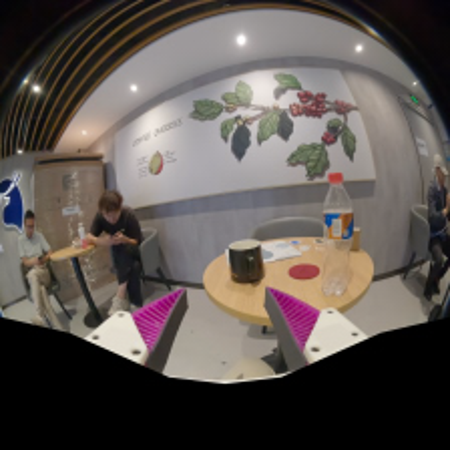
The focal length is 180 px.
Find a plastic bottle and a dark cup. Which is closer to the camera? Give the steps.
Plastic bottle: pixel (338, 207), depth ≈ 26.3 cm
Dark cup: pixel (246, 260), depth ≈ 42.7 cm
Compare the depths: 26.3 < 42.7
Answer: plastic bottle
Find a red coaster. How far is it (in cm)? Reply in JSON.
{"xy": [304, 270], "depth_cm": 44.9}
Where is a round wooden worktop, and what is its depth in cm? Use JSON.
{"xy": [252, 300], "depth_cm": 36.1}
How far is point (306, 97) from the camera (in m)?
1.11
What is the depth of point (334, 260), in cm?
28.6
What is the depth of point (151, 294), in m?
1.96
